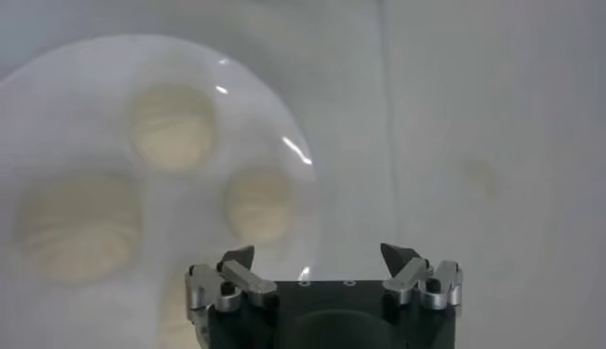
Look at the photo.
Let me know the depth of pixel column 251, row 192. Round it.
36 cm
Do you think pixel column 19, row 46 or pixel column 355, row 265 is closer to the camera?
Pixel column 19, row 46
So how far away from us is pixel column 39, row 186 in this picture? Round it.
23 cm
